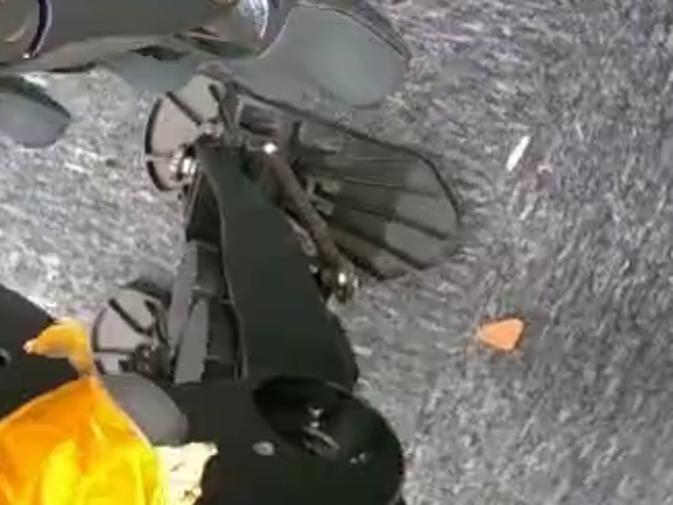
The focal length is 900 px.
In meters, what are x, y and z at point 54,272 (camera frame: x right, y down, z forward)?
(-0.222, 0.015, 0.678)

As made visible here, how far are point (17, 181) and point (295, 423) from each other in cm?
44.2

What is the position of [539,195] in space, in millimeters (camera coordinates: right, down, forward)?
(122, -34, 586)

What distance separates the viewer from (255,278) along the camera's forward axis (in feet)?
1.24

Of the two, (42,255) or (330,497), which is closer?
(330,497)

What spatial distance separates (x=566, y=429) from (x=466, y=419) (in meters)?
0.07

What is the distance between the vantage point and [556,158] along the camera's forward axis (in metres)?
0.58

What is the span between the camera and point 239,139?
0.59 m

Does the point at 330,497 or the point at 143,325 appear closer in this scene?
the point at 330,497

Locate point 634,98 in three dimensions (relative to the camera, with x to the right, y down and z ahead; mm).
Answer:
(168, -87, 560)

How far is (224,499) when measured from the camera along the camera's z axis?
0.760ft

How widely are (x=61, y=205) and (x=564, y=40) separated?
0.36 meters

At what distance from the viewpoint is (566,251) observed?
23.31 inches

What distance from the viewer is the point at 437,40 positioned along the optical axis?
1.873ft

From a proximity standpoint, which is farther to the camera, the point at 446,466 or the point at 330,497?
the point at 446,466

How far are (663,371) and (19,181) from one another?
0.47 meters

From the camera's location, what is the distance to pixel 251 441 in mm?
261

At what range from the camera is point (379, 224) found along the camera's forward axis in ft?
1.97

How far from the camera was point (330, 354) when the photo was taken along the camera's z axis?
1.111ft

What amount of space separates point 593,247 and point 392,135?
0.14 m

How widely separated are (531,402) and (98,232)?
0.33m
